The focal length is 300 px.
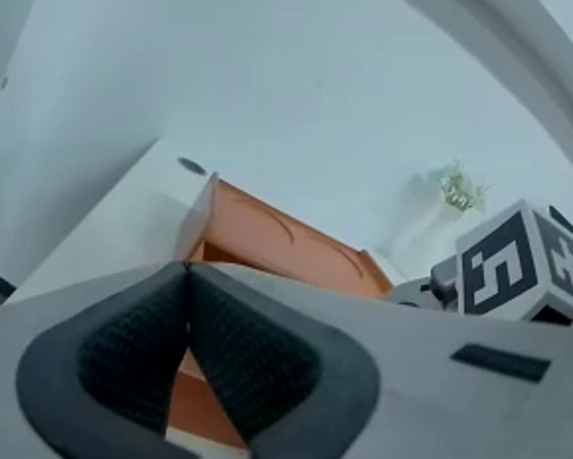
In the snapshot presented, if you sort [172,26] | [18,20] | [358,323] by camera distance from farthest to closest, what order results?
1. [172,26]
2. [18,20]
3. [358,323]

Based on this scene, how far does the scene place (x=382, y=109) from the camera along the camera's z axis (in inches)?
28.82

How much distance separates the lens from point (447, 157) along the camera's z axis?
842 millimetres

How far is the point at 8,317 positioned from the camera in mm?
56

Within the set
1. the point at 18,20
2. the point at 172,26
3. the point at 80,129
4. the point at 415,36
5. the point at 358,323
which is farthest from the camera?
the point at 415,36

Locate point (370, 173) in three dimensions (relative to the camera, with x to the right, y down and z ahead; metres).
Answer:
(0.221, -0.137, 0.804)

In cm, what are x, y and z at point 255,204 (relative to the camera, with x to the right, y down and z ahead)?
(-3.7, -3.0, 38.5)

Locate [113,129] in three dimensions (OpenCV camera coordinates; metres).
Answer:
(-0.407, -0.222, 0.603)

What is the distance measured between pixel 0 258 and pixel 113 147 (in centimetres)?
58.2

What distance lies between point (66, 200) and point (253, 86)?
58.5 centimetres

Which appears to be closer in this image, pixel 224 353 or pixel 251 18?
pixel 224 353

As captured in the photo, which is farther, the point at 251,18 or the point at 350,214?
the point at 350,214

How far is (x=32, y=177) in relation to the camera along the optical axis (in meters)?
0.608

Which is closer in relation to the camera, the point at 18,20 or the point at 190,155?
the point at 18,20

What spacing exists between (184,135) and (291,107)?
0.869 feet

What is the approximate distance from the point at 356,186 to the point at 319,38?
0.386 meters

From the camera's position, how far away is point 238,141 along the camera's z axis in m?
0.686

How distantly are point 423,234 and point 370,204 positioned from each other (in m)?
0.166

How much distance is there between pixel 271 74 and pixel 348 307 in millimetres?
657

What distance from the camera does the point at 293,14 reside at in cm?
57.6

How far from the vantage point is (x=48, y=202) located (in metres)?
0.653

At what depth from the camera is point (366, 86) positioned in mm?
695

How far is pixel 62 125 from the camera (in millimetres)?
566
